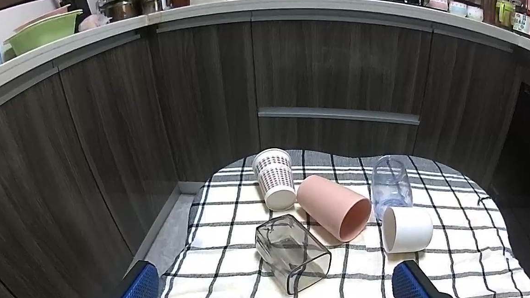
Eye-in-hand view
Kindly provide the distance between the white cup seen at (405, 226) and the pink cup seen at (338, 210). [centimeters] Digits only.
9.9
Test: the pink cup seen at (338, 210) width greater than 3 cm? (Y/N)
Y
How long would the pink cup seen at (338, 210) be if I held it up to a ruler in centimeters? Digits only.
12.5
Of the two, the pink cup seen at (338, 210) and the dotted paper cup seen at (272, 164), which one is farther back?
dotted paper cup
